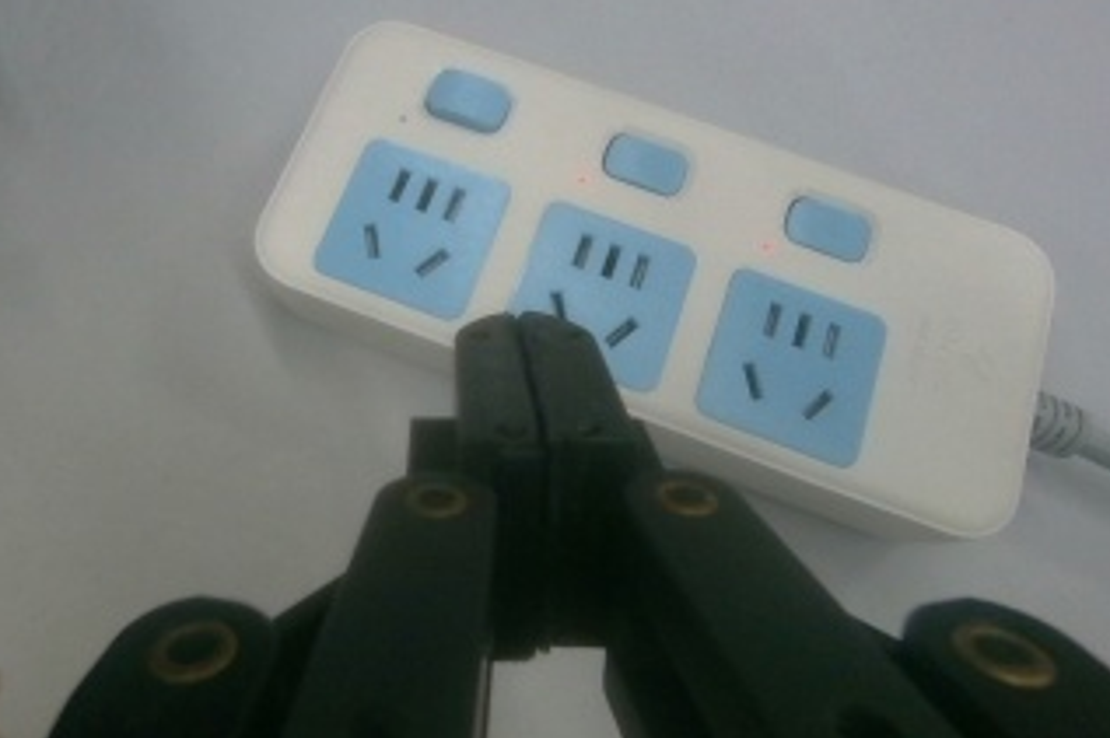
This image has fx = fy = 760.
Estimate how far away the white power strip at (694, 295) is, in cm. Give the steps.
Actual span: about 16.6 cm
Edge pixels: (291, 154), (1032, 413)
Apparent span = sqrt((1032 - 291)^2 + (413 - 154)^2) = 785 px
Depth = focal length * actual span / apparent span = 760 * 16.6 / 785 = 16.1 cm
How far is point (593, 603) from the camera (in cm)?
8.1
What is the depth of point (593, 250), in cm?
16.4
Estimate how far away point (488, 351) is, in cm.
10.4
